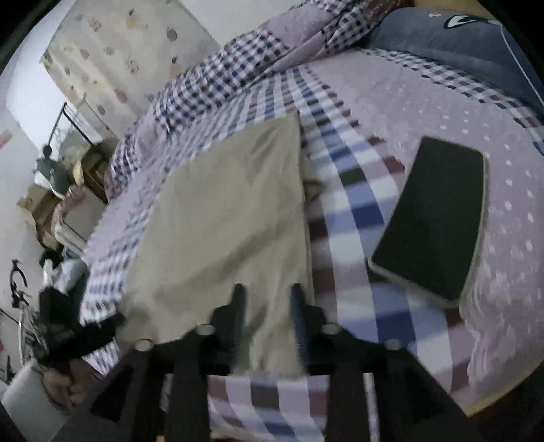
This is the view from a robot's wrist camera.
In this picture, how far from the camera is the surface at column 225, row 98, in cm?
73.2 centimetres.

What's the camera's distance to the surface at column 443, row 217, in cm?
Estimated at 12.2 centimetres.

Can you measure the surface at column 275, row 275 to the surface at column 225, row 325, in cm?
Roughly 8.4 centimetres in a straight line.

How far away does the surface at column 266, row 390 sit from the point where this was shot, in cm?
About 13.1 centimetres.

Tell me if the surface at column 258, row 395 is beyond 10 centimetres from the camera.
yes

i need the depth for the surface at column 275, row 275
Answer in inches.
It's about 6.4 inches away.

